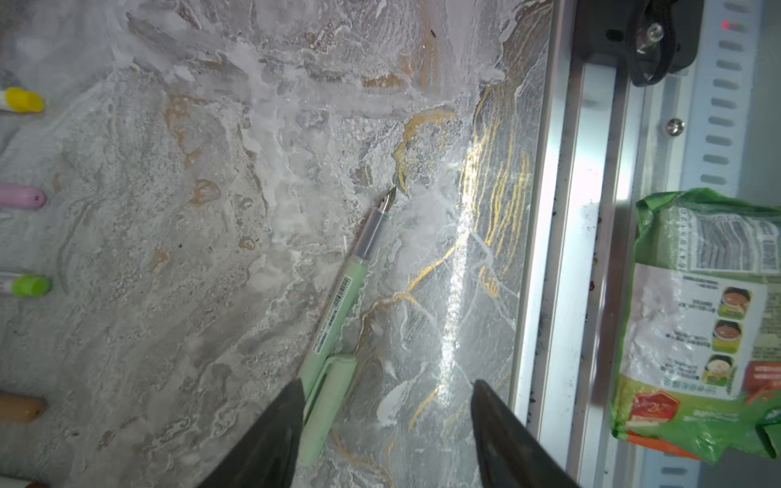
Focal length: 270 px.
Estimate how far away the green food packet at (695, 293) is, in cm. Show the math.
True size: about 14.3 cm
Edge pixels: (695, 188), (695, 458)
Size in pixels = 458 - 188 = 270 px
Depth = focal length * true size / size in pixels = 270 * 14.3 / 270 = 14.3 cm
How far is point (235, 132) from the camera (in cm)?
15.1
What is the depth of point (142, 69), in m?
0.15
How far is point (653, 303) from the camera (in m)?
0.15
